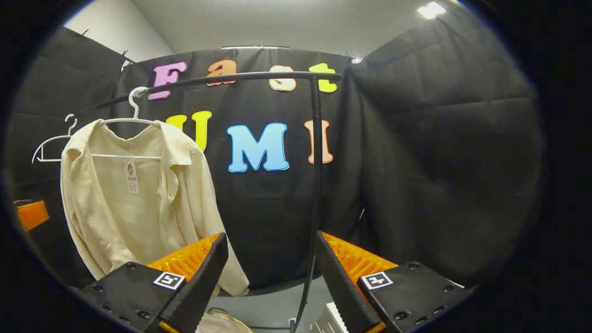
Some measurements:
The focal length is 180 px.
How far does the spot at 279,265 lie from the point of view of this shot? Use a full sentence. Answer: Along the camera's viewing axis, the spot at 279,265 is 108.2 centimeters out.
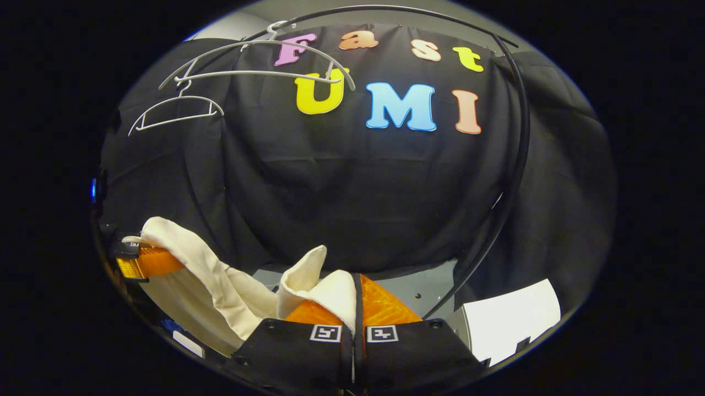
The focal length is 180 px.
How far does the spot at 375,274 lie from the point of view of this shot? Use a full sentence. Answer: Along the camera's viewing axis, the spot at 375,274 is 121.2 centimeters out.
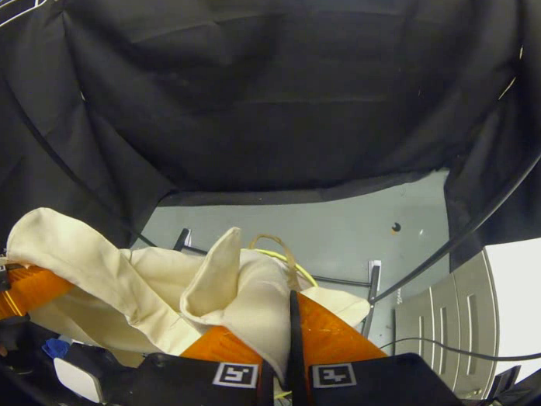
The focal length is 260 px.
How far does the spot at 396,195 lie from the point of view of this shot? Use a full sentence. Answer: Along the camera's viewing axis, the spot at 396,195 is 113.9 centimeters out.
